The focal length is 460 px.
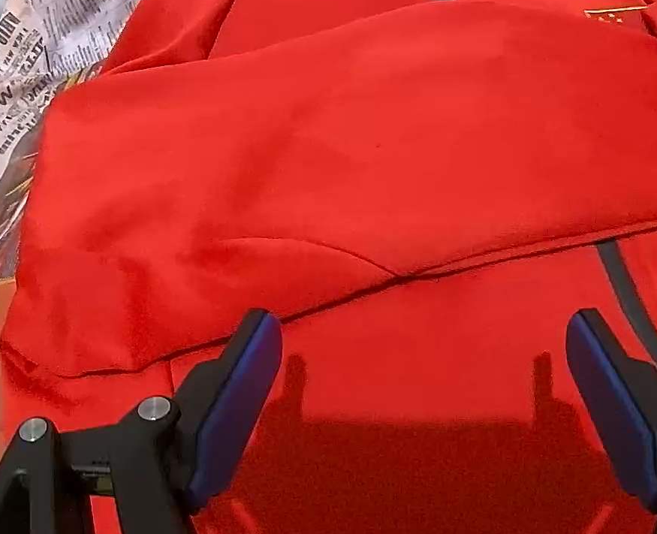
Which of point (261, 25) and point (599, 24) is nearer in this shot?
point (599, 24)

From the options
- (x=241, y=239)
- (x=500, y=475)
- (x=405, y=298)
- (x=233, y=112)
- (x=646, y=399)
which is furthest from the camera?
(x=233, y=112)

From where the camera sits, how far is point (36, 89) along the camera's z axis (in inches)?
12.40

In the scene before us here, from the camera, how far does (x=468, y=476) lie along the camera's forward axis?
0.436 feet

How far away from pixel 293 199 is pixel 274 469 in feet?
0.349

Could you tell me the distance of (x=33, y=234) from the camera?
0.221 metres

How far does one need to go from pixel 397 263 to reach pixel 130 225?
0.449 ft

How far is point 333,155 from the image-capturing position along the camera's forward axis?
0.193m

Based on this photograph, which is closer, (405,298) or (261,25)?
(405,298)

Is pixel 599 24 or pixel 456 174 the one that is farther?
pixel 599 24

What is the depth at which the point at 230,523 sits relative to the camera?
14.4cm

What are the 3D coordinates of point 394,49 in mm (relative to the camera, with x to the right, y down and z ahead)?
(31, -109, 212)

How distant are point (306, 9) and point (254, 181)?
126 mm

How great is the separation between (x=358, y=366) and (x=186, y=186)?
124 millimetres

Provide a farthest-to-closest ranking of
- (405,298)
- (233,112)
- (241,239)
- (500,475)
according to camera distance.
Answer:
(233,112) → (241,239) → (405,298) → (500,475)

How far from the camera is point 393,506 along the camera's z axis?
0.439 ft

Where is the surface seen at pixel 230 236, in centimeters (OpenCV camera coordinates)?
(-4.3, -1.2, 19.8)

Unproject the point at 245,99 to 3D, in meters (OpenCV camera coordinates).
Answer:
(-0.047, -0.086, 0.231)

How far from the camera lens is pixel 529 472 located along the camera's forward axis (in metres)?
0.129

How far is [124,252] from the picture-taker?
0.212 meters

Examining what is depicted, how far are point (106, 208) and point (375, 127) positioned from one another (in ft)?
0.478

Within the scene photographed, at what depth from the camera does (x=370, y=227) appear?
17.2cm

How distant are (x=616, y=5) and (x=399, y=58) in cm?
15.7
